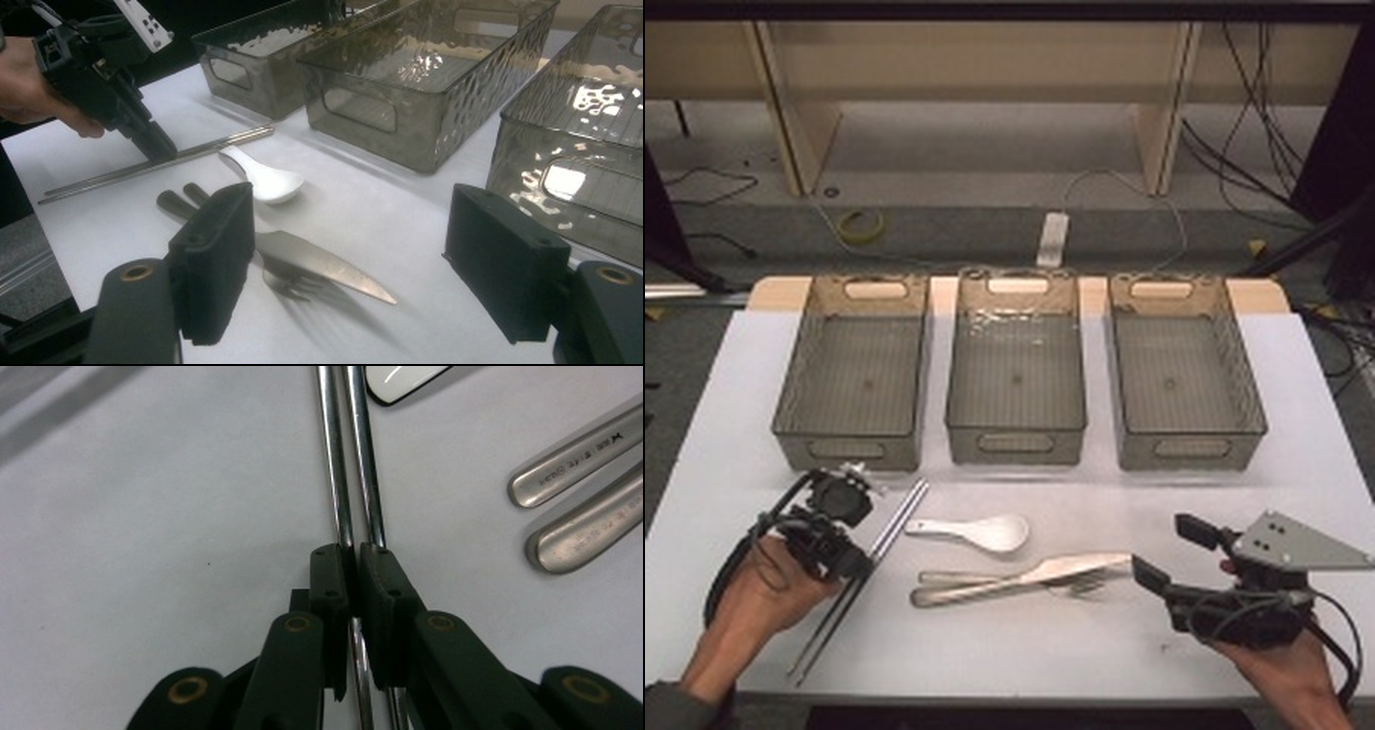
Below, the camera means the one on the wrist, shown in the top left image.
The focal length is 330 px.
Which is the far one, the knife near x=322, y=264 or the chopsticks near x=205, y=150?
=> The chopsticks is the farther one.
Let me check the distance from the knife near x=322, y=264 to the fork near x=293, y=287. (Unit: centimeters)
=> Around 2.4 centimeters, point to point.
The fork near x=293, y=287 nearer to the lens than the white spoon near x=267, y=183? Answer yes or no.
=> Yes
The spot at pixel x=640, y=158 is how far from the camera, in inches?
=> 6.4 inches from the camera.
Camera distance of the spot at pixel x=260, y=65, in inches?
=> Maybe 13.4 inches.
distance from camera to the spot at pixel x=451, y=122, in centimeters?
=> Close to 26.4 centimeters.
